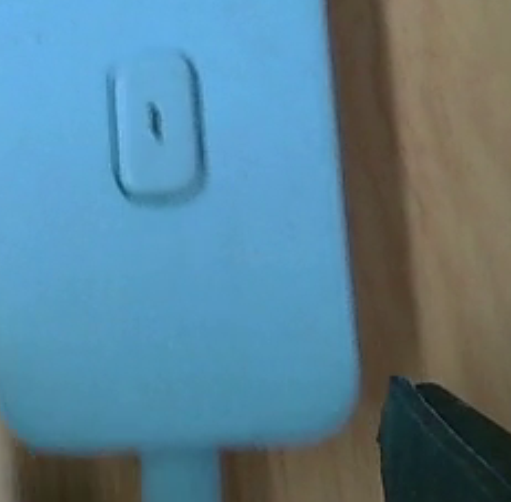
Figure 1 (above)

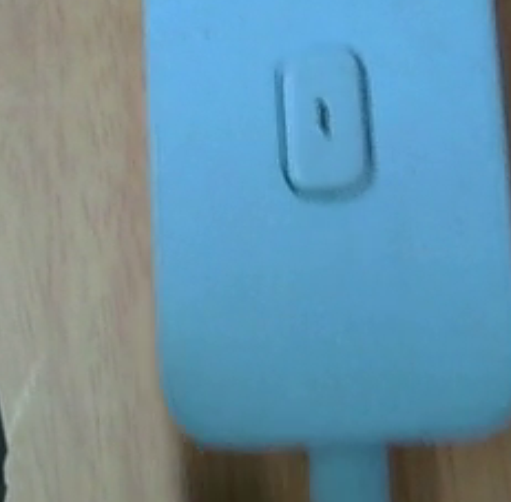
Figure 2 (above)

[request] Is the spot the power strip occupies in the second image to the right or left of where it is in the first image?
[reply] right
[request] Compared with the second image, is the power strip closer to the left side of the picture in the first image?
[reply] yes
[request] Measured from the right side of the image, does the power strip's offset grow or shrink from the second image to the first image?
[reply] grow
